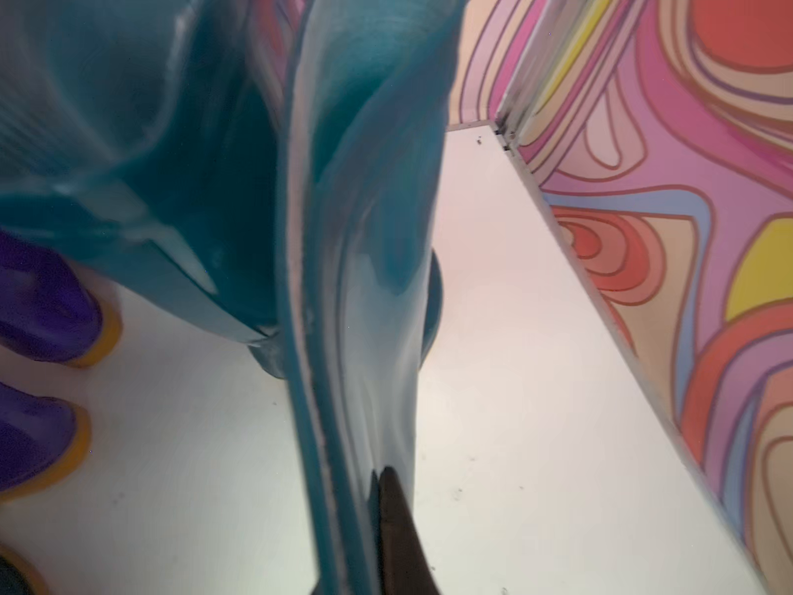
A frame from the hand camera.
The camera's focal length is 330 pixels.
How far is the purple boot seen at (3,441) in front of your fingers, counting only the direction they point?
8.6 cm
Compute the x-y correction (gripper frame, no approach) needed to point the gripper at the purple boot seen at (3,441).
23.9 cm left; 8.2 cm down
